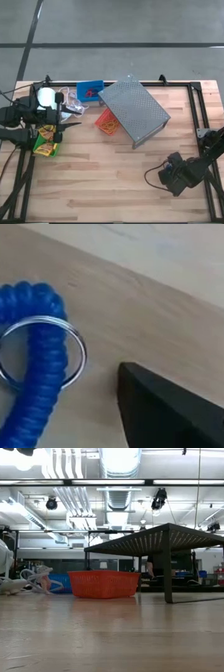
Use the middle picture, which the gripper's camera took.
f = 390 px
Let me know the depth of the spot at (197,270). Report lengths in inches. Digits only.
4.7

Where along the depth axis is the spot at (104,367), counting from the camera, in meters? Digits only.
0.116

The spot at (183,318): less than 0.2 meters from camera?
yes

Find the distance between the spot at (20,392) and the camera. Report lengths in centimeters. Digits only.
10.9

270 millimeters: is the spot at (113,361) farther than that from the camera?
no

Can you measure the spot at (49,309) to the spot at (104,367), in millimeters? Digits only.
24

